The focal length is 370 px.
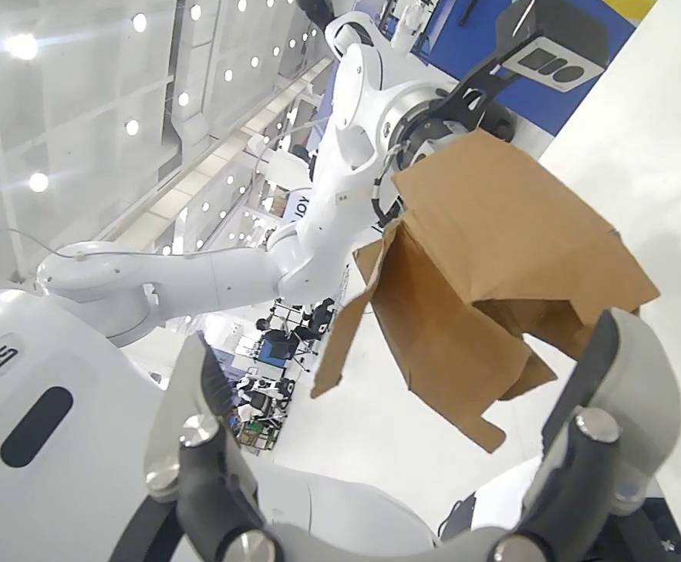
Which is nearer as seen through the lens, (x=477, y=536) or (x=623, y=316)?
(x=477, y=536)

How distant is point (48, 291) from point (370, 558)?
1.792 feet

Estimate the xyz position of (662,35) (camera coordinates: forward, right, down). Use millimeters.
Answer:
(447, 422, -326)

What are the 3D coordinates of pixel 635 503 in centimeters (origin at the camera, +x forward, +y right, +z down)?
(6.1, 5.7, 4.3)

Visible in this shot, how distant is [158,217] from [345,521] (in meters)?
6.272

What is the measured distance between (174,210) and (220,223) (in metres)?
0.755

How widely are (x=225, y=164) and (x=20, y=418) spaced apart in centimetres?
684.4

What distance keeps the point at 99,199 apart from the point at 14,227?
1.170 m

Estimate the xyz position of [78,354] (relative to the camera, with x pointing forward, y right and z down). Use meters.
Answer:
(0.341, -0.233, 0.066)

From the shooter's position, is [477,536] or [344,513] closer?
[477,536]

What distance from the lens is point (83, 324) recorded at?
1.252ft

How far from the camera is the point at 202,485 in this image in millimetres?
73

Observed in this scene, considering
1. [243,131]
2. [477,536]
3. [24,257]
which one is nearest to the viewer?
[477,536]

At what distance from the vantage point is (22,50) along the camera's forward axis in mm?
3699

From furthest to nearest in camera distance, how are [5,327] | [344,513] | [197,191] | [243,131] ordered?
[243,131], [197,191], [344,513], [5,327]

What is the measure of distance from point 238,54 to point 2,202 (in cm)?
425.2

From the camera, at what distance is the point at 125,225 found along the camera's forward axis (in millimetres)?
5716

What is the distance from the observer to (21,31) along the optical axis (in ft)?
11.850

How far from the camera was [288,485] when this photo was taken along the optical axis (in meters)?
0.408

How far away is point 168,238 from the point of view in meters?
6.024

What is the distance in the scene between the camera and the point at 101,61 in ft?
14.821

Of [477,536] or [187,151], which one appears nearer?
[477,536]

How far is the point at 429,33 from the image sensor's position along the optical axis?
5.010ft
